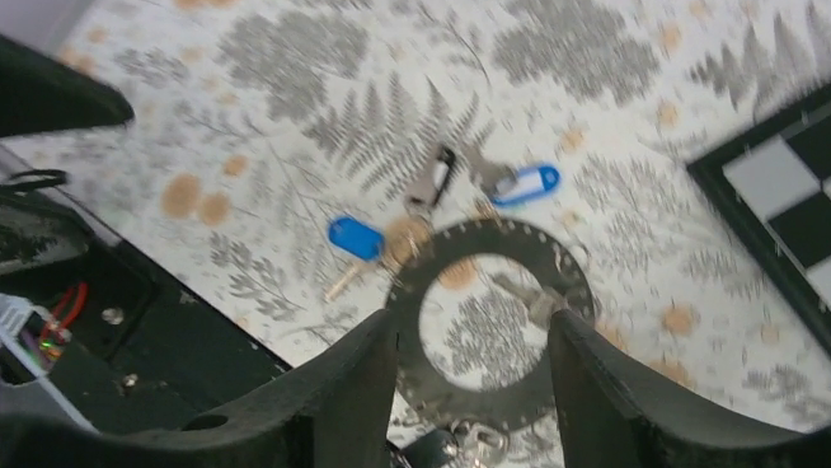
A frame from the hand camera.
[request] From the wrist camera's view, on which side of the gripper, right or left, could another object sit while sharing the blue tag at pixel (352, 235)'s side?
[reply] Left.
[request] If you numbered the blue tag at pixel (352, 235) and the silver key at pixel (487, 441) from right to left, which would get number 1: the blue tag at pixel (352, 235) or the silver key at pixel (487, 441)?
[reply] The silver key.
